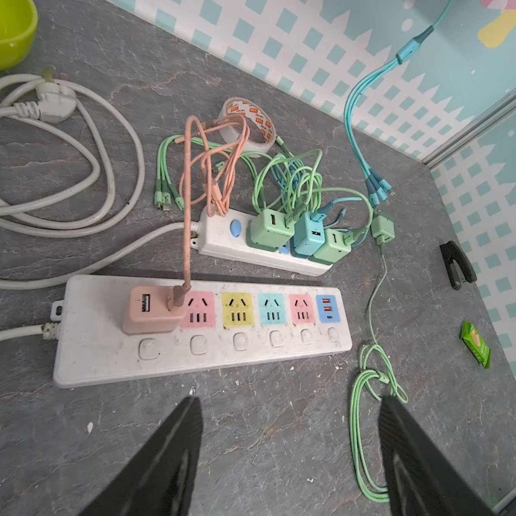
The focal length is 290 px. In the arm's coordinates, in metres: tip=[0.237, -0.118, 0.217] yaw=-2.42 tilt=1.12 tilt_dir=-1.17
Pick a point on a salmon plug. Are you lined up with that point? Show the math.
Salmon plug: pixel (151, 310)
Spot straight below the gripper: (152, 430)
Offset right in the image ≈ -0.033 m
Offset up in the image ≈ 0.067 m
Image right, in the arm's axes = (cos(yaw), sin(yaw)) = (cos(-2.42), sin(-2.42)) = (-0.751, -0.661)
Image up, in the arm's axes = (-sin(yaw), cos(yaw)) = (0.661, -0.751)
Move = offset right · image right + offset up · image up = -0.033 · (-0.751, -0.661) + 0.067 · (0.661, -0.751) = (0.069, -0.029) m
New position = tip + move = (0.237, -0.118) + (0.069, -0.029) = (0.306, -0.147) m
Distance to move = √(0.069² + (-0.029)²) = 0.075 m
Lined up (within 0.02 m)? 0.075 ≥ 0.02, so no
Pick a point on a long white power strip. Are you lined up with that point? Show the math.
Long white power strip: pixel (93, 339)
Spot straight below the gripper: (152, 430)
Offset right in the image ≈ -0.062 m
Offset up in the image ≈ 0.054 m
Image right, in the arm's axes = (cos(yaw), sin(yaw)) = (cos(-2.42), sin(-2.42)) = (-0.751, -0.661)
Image up, in the arm's axes = (-sin(yaw), cos(yaw)) = (0.661, -0.751)
Move = offset right · image right + offset up · image up = -0.062 · (-0.751, -0.661) + 0.054 · (0.661, -0.751) = (0.082, 0.000) m
New position = tip + move = (0.237, -0.118) + (0.082, 0.000) = (0.319, -0.118) m
Distance to move = √(0.082² + 0.000²) = 0.082 m
Lined up (within 0.02 m)? 0.082 ≥ 0.02, so no
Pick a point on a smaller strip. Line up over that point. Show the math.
Smaller strip: pixel (228, 241)
Spot straight below the gripper: (152, 430)
Offset right in the image ≈ 0.034 m
Offset up in the image ≈ 0.171 m
Image right, in the arm's axes = (cos(yaw), sin(yaw)) = (cos(-2.42), sin(-2.42)) = (-0.751, -0.661)
Image up, in the arm's axes = (-sin(yaw), cos(yaw)) = (0.661, -0.751)
Move = offset right · image right + offset up · image up = 0.034 · (-0.751, -0.661) + 0.171 · (0.661, -0.751) = (0.087, -0.151) m
New position = tip + move = (0.237, -0.118) + (0.087, -0.151) = (0.324, -0.269) m
Distance to move = √(0.087² + (-0.151)²) = 0.174 m
Already lined up (within 0.02 m)? 0.174 ≥ 0.02, so no
